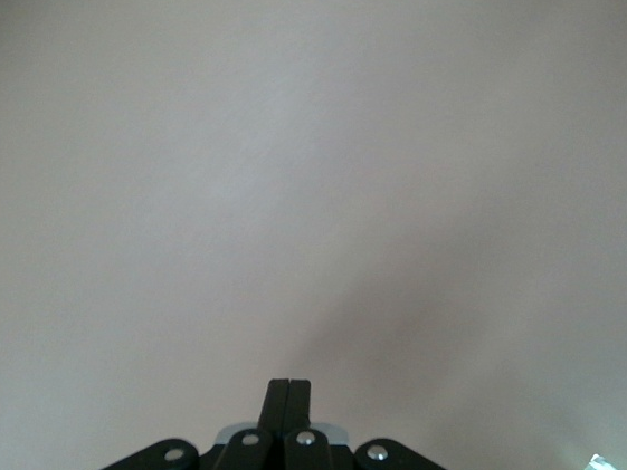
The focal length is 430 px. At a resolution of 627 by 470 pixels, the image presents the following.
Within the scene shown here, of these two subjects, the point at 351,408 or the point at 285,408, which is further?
the point at 351,408

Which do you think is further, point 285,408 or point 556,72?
point 556,72

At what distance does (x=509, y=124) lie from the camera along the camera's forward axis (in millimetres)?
385

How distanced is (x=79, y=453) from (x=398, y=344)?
329 millimetres

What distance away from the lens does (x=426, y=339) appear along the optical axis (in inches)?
16.29

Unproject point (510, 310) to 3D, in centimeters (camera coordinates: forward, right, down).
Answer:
(41.0, 18.8, 7.3)

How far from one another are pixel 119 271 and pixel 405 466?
0.350 meters

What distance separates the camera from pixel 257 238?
1.280 ft

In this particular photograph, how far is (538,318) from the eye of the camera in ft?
1.348

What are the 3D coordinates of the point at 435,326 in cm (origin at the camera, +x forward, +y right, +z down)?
(41.2, 11.7, 8.8)

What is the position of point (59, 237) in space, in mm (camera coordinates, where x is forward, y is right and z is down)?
(389, -229, 2)

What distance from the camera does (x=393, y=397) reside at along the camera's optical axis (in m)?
0.423

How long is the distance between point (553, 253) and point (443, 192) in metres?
0.121

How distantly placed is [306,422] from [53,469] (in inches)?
16.63

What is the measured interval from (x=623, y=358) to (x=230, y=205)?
1.320ft

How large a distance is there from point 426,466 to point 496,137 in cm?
34.4

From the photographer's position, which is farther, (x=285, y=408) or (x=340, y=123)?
(x=340, y=123)

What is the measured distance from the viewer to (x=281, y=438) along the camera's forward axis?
0.123 metres

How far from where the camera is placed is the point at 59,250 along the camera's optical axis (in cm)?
39.0

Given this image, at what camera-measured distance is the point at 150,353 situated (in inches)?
15.74

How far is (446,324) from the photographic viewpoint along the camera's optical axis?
0.412 meters
